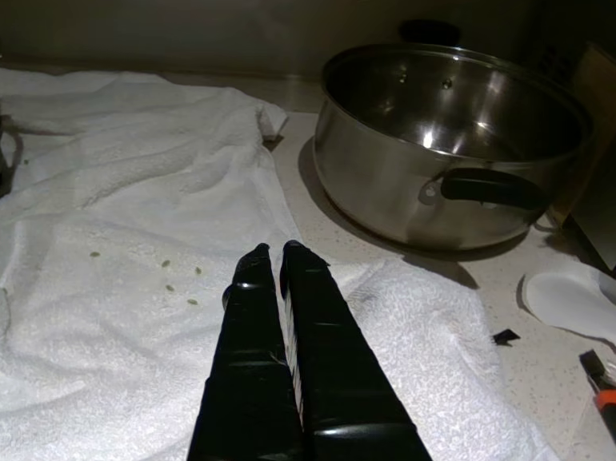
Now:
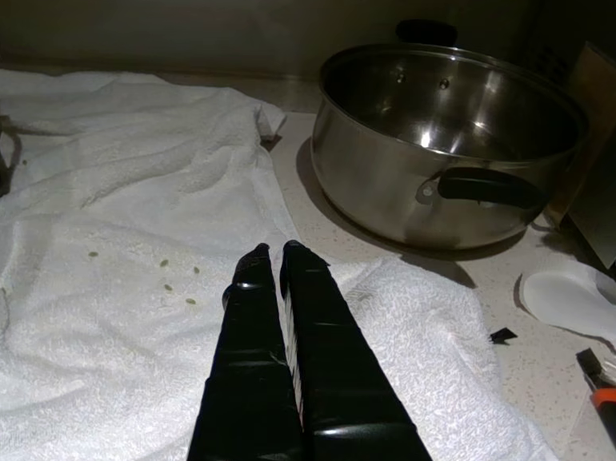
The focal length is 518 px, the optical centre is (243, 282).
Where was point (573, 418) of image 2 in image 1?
[576, 420]
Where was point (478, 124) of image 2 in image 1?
[481, 124]
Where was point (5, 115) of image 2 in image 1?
[6, 115]
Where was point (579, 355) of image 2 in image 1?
[582, 357]
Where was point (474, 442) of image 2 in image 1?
[476, 444]
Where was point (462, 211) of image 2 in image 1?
[465, 212]
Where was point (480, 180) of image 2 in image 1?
[483, 180]
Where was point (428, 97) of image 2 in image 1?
[431, 98]
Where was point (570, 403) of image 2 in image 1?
[573, 404]
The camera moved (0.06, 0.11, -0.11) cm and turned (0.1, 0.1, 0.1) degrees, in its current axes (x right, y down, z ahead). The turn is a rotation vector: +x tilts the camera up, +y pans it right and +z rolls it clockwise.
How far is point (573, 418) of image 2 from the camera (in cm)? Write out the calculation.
Match in image 1: (576, 420)
Lens distortion: small
Without the rotation = (576, 420) rotated by (-0.1, -0.1, -0.1) degrees = (575, 420)
Disparity in x = 575 - 573 = 2 px, too small to triangulate
Depth by eye ~ 36.6 cm
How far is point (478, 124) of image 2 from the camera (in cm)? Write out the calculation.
Match in image 1: (481, 124)
Lens distortion: small
Without the rotation = (481, 124) rotated by (-0.1, -0.1, -0.1) degrees = (480, 125)
Disparity in x = 480 - 478 = 2 px, too small to triangulate
Depth by eye ~ 56.6 cm
